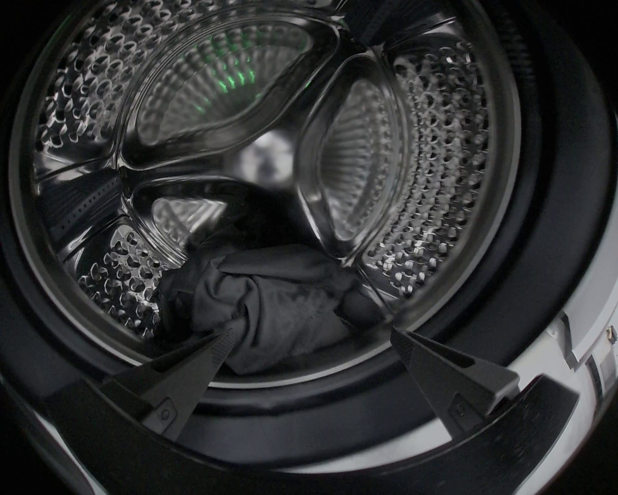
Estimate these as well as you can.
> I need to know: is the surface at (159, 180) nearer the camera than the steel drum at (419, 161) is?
yep
